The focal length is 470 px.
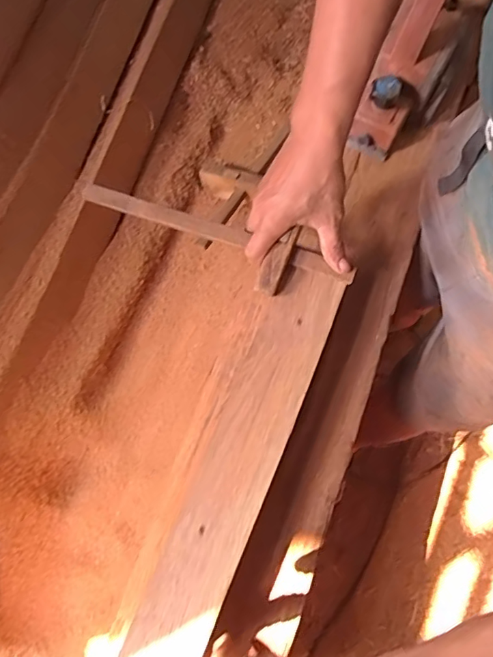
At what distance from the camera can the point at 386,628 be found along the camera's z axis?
1140 mm

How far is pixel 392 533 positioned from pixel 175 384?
79.2 centimetres

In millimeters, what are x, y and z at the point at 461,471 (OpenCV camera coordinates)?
(565, 375, 1232)

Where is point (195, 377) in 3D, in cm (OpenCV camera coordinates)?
(-8.5, 8.2, 79.0)

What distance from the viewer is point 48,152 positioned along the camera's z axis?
0.764 meters

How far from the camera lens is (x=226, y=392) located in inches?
23.96

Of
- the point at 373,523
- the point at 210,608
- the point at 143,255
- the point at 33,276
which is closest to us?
the point at 210,608

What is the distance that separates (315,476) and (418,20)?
0.580 m

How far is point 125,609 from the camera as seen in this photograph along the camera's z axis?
546 millimetres

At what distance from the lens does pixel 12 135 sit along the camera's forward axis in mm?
751

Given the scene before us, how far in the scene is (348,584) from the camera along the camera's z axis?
119.4 centimetres

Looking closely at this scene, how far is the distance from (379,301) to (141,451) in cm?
45.6

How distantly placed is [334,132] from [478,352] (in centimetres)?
34.5

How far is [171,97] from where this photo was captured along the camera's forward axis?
896mm

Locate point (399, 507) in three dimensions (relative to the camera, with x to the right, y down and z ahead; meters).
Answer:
(0.403, 0.471, 1.240)

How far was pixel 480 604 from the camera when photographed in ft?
3.708

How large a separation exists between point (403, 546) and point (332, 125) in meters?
1.124

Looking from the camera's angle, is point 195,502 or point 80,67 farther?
point 80,67

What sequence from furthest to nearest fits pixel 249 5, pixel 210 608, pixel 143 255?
1. pixel 249 5
2. pixel 143 255
3. pixel 210 608

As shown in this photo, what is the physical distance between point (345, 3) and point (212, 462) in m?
0.443

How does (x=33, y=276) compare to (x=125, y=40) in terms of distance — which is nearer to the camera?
(x=33, y=276)

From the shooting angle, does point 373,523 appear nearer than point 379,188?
No

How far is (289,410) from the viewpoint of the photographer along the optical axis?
19.39 inches
